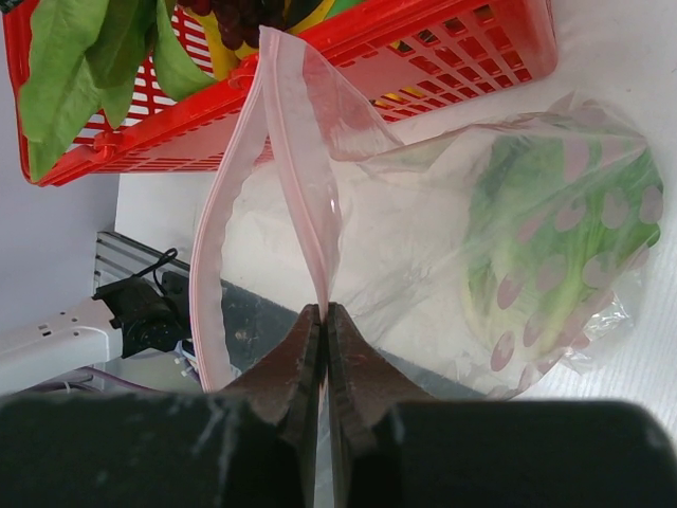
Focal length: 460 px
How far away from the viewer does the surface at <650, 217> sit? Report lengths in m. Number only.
0.34
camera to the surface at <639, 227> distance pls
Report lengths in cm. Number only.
33
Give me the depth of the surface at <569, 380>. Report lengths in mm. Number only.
389
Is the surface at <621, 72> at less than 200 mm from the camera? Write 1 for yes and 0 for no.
0
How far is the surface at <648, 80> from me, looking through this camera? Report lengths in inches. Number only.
14
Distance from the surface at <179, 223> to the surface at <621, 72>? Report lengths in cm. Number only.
55
